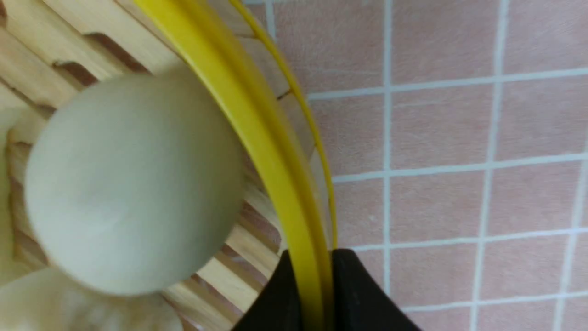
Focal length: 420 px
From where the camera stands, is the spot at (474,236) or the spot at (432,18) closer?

The spot at (432,18).

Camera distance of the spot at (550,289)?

~23.1 centimetres.

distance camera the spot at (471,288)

~23.1 centimetres.

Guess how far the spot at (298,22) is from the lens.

~18.1 centimetres.

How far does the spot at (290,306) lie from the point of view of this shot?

~8.3 centimetres.

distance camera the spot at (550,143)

~20.3 centimetres.

